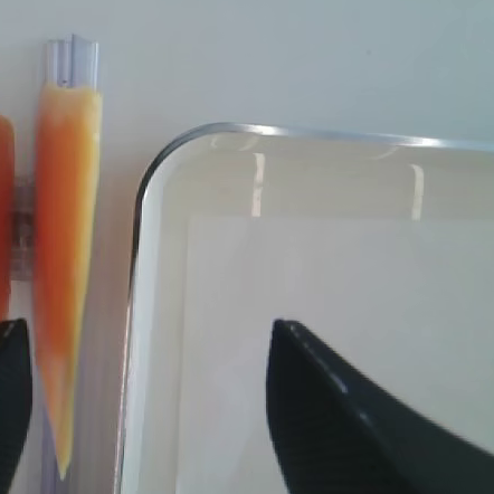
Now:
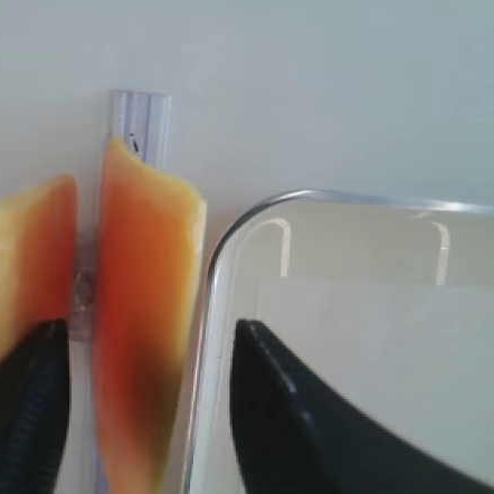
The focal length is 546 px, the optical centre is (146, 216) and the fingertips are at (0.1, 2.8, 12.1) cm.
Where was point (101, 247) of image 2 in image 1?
[36, 188]
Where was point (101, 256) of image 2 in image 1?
[36, 196]
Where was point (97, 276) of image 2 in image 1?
[35, 216]
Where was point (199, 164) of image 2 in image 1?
[128, 108]
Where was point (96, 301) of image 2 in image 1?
[35, 240]
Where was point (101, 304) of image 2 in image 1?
[37, 242]
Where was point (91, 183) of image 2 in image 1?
[27, 130]
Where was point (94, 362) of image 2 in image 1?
[35, 300]
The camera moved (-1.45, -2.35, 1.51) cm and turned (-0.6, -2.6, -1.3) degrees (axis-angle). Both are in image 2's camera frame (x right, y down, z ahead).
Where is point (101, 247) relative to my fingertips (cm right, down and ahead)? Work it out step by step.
In image 1: (36, 188)
Lens distortion: small
Corrected for the turn = (36, 188) rotated by (0.6, 2.6, 1.3) degrees = (62, 180)
Shift in y = 180 − 247 = -67 px
Pixels from centre = 180 − 216 = -36 px
Depth = (focal length × move down − pixels from centre × move ahead) / shift = (546 × (-2.35) − (-36) × 1.51) / (-67) = (-1283.1 − (-54.36)) / (-67) = -1228.74 / (-67) = 18.3 cm
Right of the camera = (x − centre x) × depth / focal length = (101 − 146) × 18.3 / 546 = -1.5 cm
Down from the camera = (y − centre y) × depth / focal length = (247 − 216) × 18.3 / 546 = 1.0 cm
Offset = (right, down, depth) − fingertips = (-1.5, 1.0, 18.3) − (0.1, 2.8, 12.1) = (-1.6, -1.8, 6.2) cm
Between the fingers? no
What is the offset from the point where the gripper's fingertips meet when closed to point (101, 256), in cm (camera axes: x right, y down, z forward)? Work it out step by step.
In image 1: (36, 196)
Lens distortion: small
Corrected for the turn = (36, 196) rotated by (0.6, 2.6, 1.3) degrees = (62, 188)
Shift in y = 188 − 256 = -68 px
Pixels from centre = 188 − 216 = -28 px
Depth = (focal length × move down − pixels from centre × move ahead) / shift = (546 × (-2.35) − (-28) × 1.51) / (-68) = (-1283.1 − (-42.28)) / (-68) = -1240.82 / (-68) = 18.2 cm
Right of the camera = (x − centre x) × depth / focal length = (101 − 146) × 18.2 / 546 = -1.5 cm
Down from the camera = (y − centre y) × depth / focal length = (256 − 216) × 18.2 / 546 = 1.3 cm
Offset = (right, down, depth) − fingertips = (-1.5, 1.3, 18.2) − (0.1, 2.8, 12.1) = (-1.6, -1.5, 6.1) cm
Between the fingers? no
